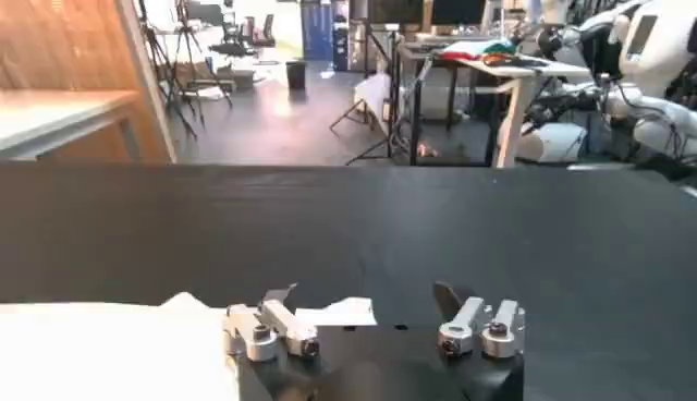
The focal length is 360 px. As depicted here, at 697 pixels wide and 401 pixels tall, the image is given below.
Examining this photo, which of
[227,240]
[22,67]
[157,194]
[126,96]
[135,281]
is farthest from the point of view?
[22,67]

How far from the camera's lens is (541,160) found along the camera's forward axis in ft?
8.456

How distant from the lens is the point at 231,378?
237 millimetres

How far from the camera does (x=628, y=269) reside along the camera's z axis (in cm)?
33.9

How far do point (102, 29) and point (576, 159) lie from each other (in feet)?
9.407

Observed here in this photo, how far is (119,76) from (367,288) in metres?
1.477

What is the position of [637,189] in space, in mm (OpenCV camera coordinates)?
(391, -25, 489)

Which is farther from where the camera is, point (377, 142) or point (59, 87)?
point (377, 142)

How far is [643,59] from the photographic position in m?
1.463

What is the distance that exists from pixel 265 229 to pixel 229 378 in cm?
19.1

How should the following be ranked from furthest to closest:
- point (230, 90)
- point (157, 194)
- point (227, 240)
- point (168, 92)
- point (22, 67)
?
point (230, 90), point (168, 92), point (22, 67), point (157, 194), point (227, 240)

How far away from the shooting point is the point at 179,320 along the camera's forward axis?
0.934 feet

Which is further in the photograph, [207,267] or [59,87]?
[59,87]

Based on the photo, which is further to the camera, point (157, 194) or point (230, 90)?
point (230, 90)

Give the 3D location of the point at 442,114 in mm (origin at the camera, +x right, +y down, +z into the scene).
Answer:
(926, -947, 3695)

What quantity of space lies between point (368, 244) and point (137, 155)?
1.124m

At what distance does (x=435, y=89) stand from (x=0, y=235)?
3.756 m

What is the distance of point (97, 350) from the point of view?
260 mm

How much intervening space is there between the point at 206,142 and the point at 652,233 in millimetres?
3337

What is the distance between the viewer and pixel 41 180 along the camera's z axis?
542 millimetres

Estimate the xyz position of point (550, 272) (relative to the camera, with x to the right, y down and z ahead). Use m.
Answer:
(0.186, 0.062, 0.337)

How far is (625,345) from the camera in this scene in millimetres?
262

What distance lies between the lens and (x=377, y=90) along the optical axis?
10.653 feet
